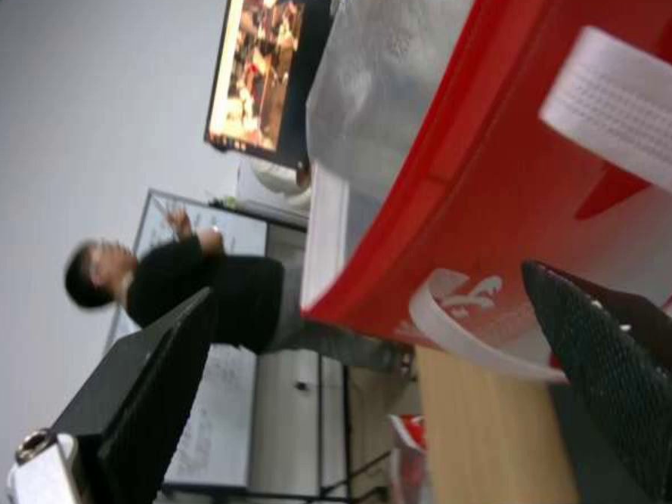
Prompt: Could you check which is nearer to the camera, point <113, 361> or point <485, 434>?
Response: Of point <485, 434> and point <113, 361>, the one nearer the lens is point <113, 361>.

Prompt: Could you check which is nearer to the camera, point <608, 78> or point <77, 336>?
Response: Of point <77, 336> and point <608, 78>, the one nearer the lens is point <608, 78>.

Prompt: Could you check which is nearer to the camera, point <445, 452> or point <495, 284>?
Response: Of point <495, 284> and point <445, 452>, the one nearer the lens is point <495, 284>.

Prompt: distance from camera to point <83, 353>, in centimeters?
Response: Point <83, 353> sits 210.7 centimeters from the camera.

